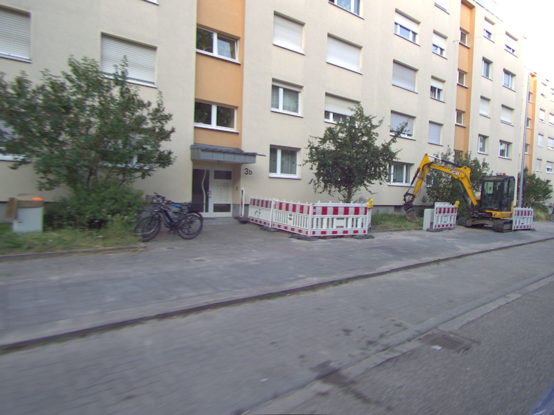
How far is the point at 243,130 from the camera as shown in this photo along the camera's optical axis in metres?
14.1

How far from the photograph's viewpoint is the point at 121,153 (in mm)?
9207

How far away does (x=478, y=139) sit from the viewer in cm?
2459

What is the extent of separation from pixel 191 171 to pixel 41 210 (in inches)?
228

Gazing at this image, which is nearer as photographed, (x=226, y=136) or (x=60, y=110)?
(x=60, y=110)

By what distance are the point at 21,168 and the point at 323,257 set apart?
904 centimetres

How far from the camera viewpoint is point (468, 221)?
53.4 feet

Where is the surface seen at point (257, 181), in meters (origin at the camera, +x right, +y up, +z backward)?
(-0.82, 1.07, -14.59)

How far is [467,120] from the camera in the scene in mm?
24063

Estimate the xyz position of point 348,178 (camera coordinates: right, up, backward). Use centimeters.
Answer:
(287, 110, -1370)

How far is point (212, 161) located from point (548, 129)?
4254cm

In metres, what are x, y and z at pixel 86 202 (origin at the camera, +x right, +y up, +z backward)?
(-4.65, 0.11, -8.66)

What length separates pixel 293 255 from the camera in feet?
25.5

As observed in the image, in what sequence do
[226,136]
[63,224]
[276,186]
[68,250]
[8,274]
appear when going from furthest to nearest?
[276,186], [226,136], [63,224], [68,250], [8,274]

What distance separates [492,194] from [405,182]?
5.36m

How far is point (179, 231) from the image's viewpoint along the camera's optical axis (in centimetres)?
927

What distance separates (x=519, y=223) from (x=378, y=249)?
11.5 meters

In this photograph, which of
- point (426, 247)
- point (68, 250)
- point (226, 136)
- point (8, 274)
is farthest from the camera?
point (226, 136)

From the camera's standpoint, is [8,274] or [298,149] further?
[298,149]

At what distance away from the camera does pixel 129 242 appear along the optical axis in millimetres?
7843

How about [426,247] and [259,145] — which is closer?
[426,247]

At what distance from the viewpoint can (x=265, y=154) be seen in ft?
48.3

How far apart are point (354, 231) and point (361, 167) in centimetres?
314
